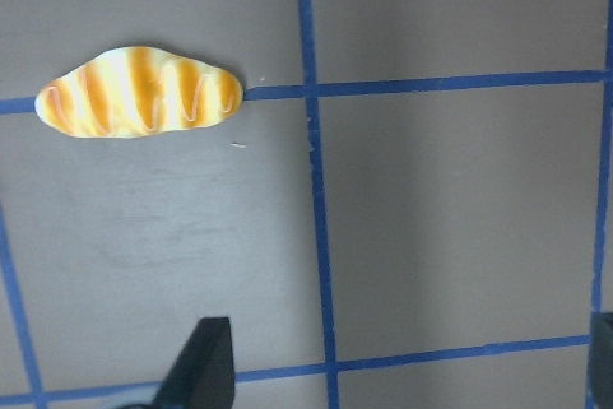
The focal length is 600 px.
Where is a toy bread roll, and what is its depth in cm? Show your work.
Position in the image: (135, 92)
Edge pixels: (41, 91), (241, 91)
Apparent span = 241 − 41 = 200 px
Real span ≈ 13.6 cm
Distance = focal length × real span / apparent span = 600 × 13.6 / 200 = 40.8 cm
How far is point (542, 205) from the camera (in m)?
0.513
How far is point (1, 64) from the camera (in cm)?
42.1
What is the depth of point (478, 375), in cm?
54.9
